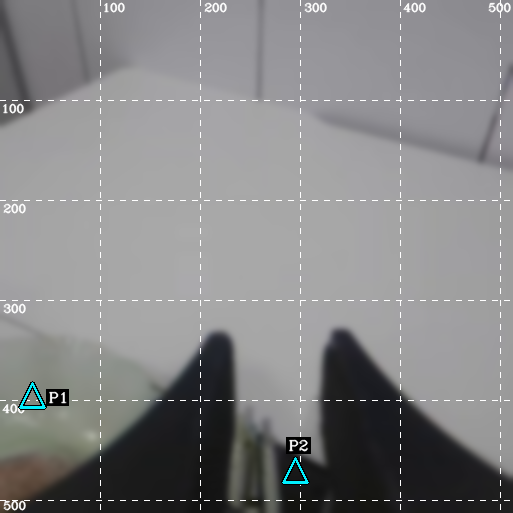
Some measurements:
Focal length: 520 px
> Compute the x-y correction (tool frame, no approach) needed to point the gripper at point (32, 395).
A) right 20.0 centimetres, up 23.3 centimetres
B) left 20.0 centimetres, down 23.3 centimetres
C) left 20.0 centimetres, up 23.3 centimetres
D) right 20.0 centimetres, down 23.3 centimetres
B
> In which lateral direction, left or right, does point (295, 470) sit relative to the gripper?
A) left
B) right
B
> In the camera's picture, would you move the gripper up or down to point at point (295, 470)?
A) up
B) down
B
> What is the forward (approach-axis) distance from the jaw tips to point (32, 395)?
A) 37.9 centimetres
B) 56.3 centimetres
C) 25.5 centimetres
C
